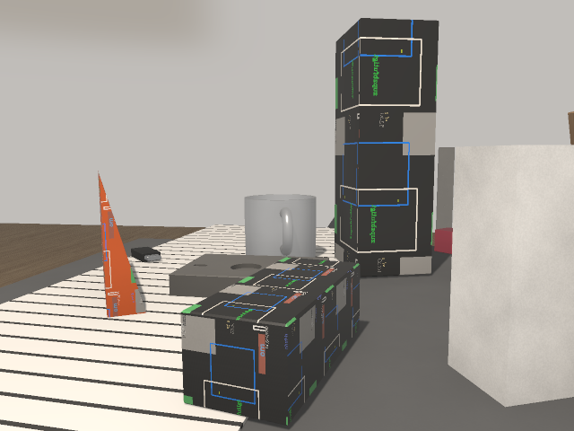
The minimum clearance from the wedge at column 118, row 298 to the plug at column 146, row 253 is 0.038 m.
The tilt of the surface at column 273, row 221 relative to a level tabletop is 90°.
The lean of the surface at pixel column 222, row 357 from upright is 0°.
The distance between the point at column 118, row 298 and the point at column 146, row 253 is 0.171 m.
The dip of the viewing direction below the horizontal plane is 7°.
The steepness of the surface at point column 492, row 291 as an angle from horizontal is 90°.
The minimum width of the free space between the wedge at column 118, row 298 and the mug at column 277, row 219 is 0.114 m.
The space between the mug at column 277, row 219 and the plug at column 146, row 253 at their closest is 0.086 m.
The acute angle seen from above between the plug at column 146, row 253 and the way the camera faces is 36°.
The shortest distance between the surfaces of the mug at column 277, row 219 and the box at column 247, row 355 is 0.131 m.
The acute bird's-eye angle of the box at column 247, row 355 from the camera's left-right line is 68°.
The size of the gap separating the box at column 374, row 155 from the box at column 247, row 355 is 0.125 m.
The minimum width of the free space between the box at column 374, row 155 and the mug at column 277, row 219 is 0.019 m.
